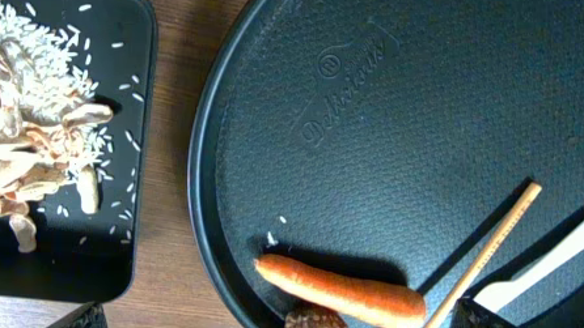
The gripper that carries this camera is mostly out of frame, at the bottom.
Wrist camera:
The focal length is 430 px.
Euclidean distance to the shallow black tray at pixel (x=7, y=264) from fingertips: 24.2 centimeters
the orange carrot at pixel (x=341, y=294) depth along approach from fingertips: 15.9 centimeters
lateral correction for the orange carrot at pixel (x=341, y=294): right
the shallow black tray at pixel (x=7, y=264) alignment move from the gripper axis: left 17.2 centimeters, down 9.5 centimeters
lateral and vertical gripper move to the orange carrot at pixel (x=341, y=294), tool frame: right 4.1 centimeters, down 13.4 centimeters
